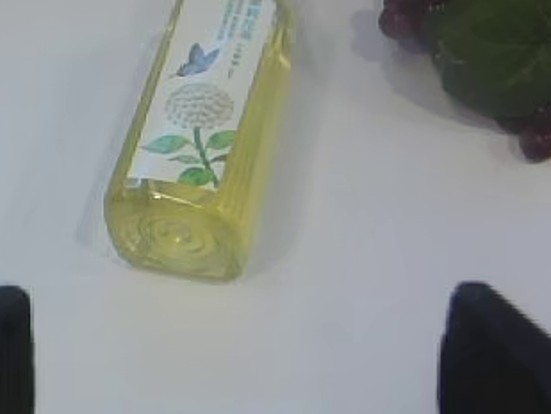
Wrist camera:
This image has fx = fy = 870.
Find the distance between point (125, 100) and the camera.
[A] 179 millimeters [B] 440 millimeters [C] 280 millimeters [D] 691 millimeters
B

Say the depth of point (65, 204).
[A] 405 millimeters [B] 265 millimeters
A

Compute the depth difference, point (116, 13) minus point (200, 125).
[A] 236 millimeters [B] 1050 millimeters [C] 112 millimeters [D] 498 millimeters
C

Along the viewing direction, how far away is point (4, 313)?
[A] 107 millimeters [B] 156 millimeters [C] 73 millimeters [D] 50 millimeters
A

I need to know if point (496, 93) is closer than 990 millimeters to the camera.
[A] Yes [B] No
A

i need the depth for point (125, 59)
[A] 182 millimeters [B] 719 millimeters [C] 288 millimeters [D] 455 millimeters
D

